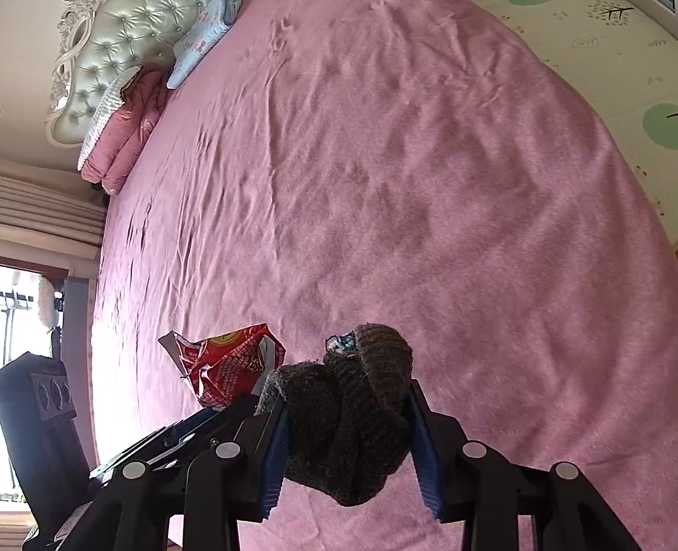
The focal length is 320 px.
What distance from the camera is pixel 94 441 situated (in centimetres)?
140.0

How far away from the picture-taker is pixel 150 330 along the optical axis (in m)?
0.674

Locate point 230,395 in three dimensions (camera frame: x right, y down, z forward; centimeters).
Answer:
(-6.2, 6.6, 16.5)

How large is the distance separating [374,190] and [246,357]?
8.95 inches

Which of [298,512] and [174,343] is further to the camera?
[298,512]

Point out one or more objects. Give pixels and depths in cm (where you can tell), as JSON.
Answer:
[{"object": "patterned floor mat", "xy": [665, 63]}, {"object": "small bluish scrap", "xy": [343, 344]}, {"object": "pale blue pillow", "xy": [204, 36]}, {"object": "pink folded quilt", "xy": [123, 135], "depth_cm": 123.6}, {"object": "tufted headboard", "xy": [131, 14]}]

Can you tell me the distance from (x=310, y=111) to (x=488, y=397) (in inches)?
16.83

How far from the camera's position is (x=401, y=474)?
23.1 centimetres

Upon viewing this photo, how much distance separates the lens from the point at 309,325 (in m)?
0.338

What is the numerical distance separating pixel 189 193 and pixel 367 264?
54.5cm

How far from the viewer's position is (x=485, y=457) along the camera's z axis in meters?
0.064

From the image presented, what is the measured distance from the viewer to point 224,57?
85.1 cm

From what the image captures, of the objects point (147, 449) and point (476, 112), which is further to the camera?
point (476, 112)

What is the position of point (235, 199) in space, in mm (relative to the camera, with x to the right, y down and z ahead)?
(-172, -130, 508)

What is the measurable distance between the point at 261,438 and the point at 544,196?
25.9 centimetres

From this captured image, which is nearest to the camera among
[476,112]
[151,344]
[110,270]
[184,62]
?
[476,112]

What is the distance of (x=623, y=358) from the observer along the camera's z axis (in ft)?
0.501

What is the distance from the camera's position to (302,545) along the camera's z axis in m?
0.274
